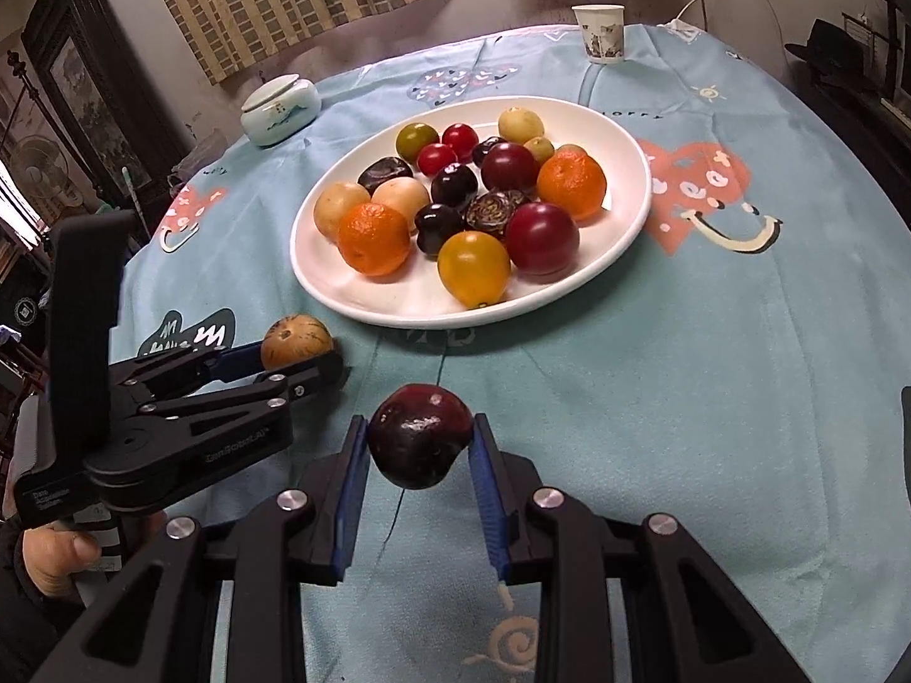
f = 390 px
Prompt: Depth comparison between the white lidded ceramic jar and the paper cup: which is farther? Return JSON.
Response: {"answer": "white lidded ceramic jar"}

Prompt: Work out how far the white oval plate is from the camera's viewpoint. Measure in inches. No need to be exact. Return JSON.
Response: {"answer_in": 8}

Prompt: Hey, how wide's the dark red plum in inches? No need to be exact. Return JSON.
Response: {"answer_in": 1}

